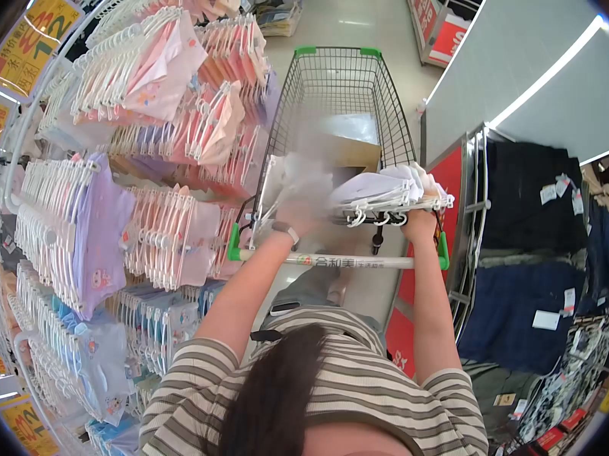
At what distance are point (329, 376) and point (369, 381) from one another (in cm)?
5.1

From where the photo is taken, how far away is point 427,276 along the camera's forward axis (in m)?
0.43

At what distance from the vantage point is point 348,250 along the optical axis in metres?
1.72

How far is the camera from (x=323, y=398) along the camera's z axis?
0.627 feet

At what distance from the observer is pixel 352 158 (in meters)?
1.02

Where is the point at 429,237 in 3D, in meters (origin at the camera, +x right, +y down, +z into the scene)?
(0.283, 0.024, 0.479)

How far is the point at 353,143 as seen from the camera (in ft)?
3.36

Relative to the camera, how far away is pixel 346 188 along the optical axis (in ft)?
2.27

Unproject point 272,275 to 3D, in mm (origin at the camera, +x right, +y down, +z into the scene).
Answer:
(-63, 93, 450)

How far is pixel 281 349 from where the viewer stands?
0.24 meters

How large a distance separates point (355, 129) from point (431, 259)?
0.78m

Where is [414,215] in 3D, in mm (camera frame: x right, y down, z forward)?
(267, -30, 526)

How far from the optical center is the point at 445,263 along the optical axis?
1.541ft

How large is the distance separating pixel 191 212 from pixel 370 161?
2.589 feet

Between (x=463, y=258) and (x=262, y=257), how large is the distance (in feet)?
2.11

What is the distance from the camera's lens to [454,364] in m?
0.28

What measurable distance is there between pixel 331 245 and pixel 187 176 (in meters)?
1.14
